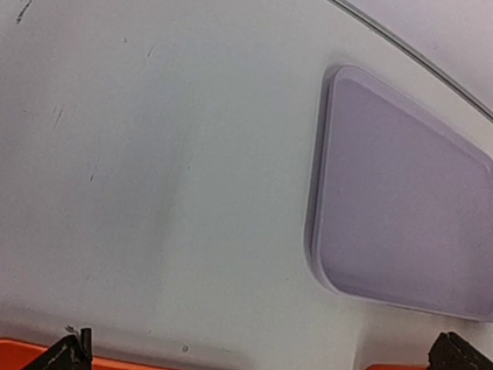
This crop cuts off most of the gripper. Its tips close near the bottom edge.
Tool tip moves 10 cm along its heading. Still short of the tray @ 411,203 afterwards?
yes
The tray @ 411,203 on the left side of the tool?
no
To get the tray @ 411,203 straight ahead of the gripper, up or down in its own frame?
down
